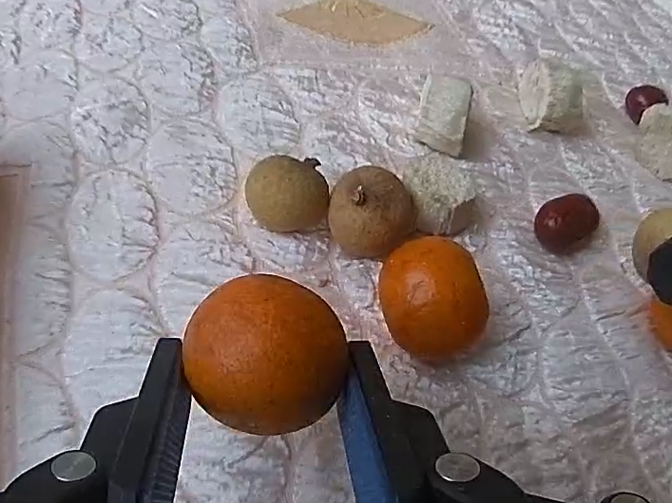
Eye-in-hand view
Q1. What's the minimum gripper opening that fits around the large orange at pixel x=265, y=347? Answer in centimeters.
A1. 3.1

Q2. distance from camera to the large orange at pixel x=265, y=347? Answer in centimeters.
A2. 10.1

